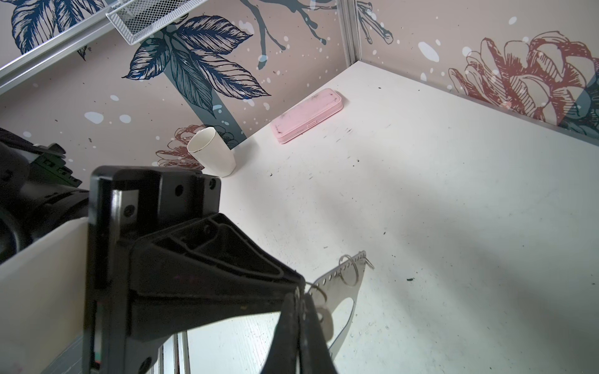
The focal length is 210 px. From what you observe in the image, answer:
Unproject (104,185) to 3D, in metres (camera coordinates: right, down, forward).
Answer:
(-0.087, 0.001, 0.095)

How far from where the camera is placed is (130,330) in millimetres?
100

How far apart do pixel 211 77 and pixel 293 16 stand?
0.937ft

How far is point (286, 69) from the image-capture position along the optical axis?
0.68m

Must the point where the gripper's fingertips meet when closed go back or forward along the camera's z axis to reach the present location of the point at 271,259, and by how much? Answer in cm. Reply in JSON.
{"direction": "forward", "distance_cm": 3.2}

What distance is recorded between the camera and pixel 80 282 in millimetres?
99

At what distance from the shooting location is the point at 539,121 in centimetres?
38.4

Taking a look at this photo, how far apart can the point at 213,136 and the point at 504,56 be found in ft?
2.02

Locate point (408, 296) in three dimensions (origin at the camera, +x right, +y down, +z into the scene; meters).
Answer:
(0.156, 0.147, 0.295)

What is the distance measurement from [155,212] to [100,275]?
34 mm

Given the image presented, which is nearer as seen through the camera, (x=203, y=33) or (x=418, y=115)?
(x=418, y=115)

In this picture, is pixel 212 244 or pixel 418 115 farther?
pixel 418 115

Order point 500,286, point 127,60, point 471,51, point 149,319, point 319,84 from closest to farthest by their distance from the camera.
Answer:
point 149,319 < point 500,286 < point 471,51 < point 127,60 < point 319,84

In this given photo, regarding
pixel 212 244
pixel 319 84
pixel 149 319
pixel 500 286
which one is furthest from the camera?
pixel 319 84

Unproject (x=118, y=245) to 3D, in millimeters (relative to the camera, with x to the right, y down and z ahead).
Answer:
(-83, 26, 97)

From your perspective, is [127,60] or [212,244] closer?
[212,244]

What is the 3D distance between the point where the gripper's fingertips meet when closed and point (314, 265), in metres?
0.28

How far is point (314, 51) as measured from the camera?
0.68 m

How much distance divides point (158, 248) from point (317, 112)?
1.727 ft

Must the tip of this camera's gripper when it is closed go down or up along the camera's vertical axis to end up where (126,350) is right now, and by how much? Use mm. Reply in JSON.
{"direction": "down", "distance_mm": 23}

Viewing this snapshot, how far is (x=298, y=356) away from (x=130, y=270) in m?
0.08

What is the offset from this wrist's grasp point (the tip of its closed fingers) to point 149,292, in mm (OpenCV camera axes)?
(-70, -4, 3)

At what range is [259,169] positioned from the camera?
1.836 feet

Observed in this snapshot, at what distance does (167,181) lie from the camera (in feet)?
0.39

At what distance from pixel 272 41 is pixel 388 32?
12.83 inches

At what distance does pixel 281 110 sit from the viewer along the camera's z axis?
2.451ft

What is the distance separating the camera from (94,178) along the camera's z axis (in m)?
0.10
